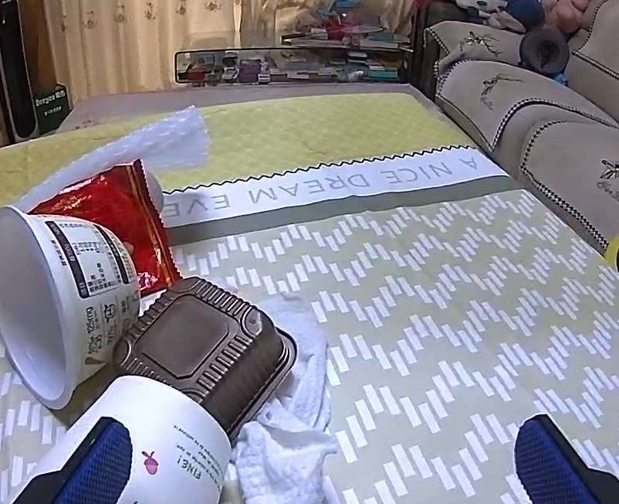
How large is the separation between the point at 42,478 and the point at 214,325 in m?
0.121

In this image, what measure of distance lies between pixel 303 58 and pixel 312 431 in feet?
8.383

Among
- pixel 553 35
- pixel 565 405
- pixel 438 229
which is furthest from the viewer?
pixel 553 35

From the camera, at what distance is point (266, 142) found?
1.359ft

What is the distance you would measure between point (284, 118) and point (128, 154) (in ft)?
0.662

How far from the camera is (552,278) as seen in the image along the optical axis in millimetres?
293

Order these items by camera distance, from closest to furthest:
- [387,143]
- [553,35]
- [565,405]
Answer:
[565,405]
[387,143]
[553,35]

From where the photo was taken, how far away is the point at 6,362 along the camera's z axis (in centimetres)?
21.5

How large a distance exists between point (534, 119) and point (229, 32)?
6.389 ft

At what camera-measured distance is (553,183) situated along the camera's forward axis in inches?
50.18

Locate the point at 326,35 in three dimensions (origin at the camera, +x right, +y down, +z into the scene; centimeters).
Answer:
(8.9, -122.7, 250.2)

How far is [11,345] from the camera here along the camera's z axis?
0.689 ft

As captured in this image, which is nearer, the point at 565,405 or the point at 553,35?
the point at 565,405

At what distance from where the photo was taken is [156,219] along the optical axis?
0.897 feet

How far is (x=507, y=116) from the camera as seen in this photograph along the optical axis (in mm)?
1541

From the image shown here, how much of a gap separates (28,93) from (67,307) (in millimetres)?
2439

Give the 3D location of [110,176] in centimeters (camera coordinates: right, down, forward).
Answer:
(-11.8, -4.7, 26.4)

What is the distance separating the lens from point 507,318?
10.14 inches

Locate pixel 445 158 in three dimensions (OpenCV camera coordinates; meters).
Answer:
(0.122, -0.086, 0.412)

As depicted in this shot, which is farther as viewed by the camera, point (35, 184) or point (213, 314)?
point (35, 184)

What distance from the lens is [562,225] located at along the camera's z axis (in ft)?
1.139

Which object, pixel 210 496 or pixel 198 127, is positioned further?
pixel 198 127

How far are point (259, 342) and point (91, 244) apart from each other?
84 mm
